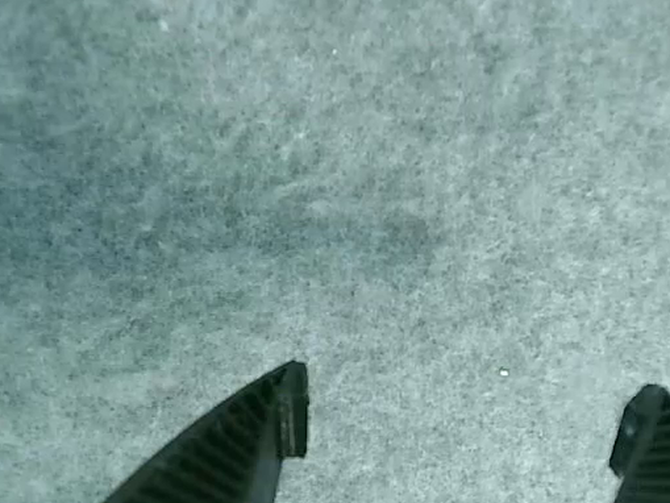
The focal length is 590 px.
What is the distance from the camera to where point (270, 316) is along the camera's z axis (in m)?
0.168

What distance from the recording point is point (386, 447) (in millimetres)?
174

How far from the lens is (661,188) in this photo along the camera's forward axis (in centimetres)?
16.3

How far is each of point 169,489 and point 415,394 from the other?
0.097 metres

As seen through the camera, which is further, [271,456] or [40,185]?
[40,185]

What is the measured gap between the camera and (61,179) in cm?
16.2

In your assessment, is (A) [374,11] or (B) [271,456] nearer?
(B) [271,456]

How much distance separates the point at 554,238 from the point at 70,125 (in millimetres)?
134

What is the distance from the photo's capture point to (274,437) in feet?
0.359

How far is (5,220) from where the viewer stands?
0.164 meters

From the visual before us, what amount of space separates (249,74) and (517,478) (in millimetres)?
140

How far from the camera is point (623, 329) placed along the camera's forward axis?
17.0 cm

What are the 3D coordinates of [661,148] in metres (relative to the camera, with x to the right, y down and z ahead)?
(0.089, -0.028, 0.161)

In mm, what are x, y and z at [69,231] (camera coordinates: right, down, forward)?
(-72, -5, 164)

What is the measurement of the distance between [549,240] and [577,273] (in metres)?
0.013

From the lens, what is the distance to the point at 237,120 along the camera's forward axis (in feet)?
0.525

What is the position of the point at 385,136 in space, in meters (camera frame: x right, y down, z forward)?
(0.014, -0.031, 0.161)

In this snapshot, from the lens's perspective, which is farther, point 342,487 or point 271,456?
point 342,487

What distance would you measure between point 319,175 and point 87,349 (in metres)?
0.081

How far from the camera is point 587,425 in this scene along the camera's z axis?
0.173 meters

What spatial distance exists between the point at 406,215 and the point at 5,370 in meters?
0.120
